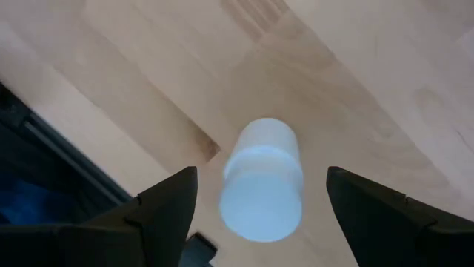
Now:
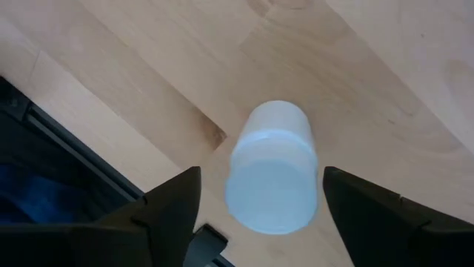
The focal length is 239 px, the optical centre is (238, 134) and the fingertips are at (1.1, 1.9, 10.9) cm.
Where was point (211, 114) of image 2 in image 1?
[206, 128]
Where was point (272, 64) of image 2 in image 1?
[265, 84]
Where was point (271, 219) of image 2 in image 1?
[260, 226]
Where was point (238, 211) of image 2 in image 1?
[230, 219]
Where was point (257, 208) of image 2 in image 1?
[248, 216]
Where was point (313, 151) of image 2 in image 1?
[299, 166]
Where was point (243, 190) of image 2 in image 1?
[236, 200]
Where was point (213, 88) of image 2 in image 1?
[209, 104]
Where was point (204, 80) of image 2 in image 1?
[200, 96]
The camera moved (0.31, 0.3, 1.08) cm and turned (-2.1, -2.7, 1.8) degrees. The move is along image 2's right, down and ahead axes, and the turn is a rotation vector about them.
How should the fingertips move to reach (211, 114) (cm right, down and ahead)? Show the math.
Match in image 1: (206, 128)
Lens distortion: small
With the camera's turn undone = (206, 128) rotated by (2.1, 2.7, -1.8) degrees = (217, 120)
Disparity in x = 217 - 211 = 6 px, too small to triangulate
Depth: about 16.3 cm
Right of the camera = (x - centre x) * depth / focal length = (211 - 238) * 16.3 / 239 = -1.8 cm
Down from the camera = (y - centre y) * depth / focal length = (114 - 134) * 16.3 / 239 = -1.4 cm
Offset = (right, down, depth) - fingertips = (-1.8, -1.4, 16.3) - (1.1, 1.9, 10.9) = (-2.9, -3.3, 5.4) cm
Is that point where the fingertips would close? no
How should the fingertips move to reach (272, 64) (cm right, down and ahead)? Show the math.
Match in image 1: (265, 84)
Lens distortion: small
With the camera's turn undone = (265, 84) rotated by (2.1, 2.7, -1.8) degrees = (275, 73)
Disparity in y = 73 - 64 = 9 px, too small to triangulate
Depth: about 14.2 cm
Right of the camera = (x - centre x) * depth / focal length = (272 - 238) * 14.2 / 239 = 2.0 cm
Down from the camera = (y - centre y) * depth / focal length = (64 - 134) * 14.2 / 239 = -4.2 cm
Offset = (right, down, depth) - fingertips = (2.0, -4.2, 14.2) - (1.1, 1.9, 10.9) = (0.9, -6.1, 3.3) cm
Is that point where the fingertips would close? no
